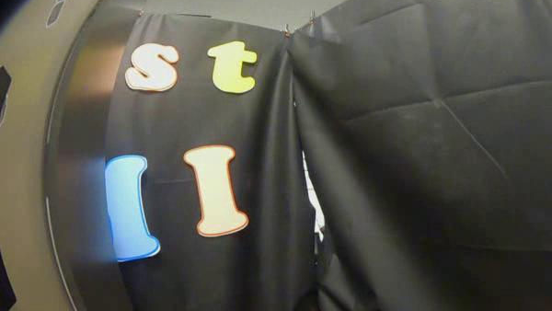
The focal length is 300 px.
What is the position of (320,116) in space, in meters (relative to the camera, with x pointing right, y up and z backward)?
(0.149, 0.155, -1.010)

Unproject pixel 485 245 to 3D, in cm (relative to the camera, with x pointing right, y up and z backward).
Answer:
(42.7, -20.6, -46.2)

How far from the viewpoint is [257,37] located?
1.250 meters

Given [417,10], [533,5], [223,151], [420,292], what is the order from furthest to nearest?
[223,151] > [417,10] > [420,292] > [533,5]

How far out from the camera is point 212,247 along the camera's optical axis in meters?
0.858

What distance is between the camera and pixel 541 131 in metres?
0.382

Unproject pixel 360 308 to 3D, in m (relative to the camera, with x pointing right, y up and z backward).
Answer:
(0.234, -0.542, -0.768)

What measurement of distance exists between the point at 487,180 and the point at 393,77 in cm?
40.2

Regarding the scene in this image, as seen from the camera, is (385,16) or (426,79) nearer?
(426,79)

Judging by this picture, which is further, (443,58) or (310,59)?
(310,59)

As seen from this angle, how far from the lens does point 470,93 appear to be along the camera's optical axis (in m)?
0.524

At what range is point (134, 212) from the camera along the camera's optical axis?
72.4 cm

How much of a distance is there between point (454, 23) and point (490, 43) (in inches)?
5.09

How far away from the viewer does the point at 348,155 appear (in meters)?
0.866

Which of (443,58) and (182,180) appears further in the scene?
(182,180)

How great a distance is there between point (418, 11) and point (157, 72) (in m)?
0.842

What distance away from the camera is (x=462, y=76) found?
54.6cm

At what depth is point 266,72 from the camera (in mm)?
1212

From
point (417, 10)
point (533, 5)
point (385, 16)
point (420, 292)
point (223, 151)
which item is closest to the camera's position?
point (533, 5)

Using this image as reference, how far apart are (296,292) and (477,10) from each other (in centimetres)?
112.6

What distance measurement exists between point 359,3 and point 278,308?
1.249 metres

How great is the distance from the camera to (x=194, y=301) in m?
0.763

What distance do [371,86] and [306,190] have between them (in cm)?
48.9
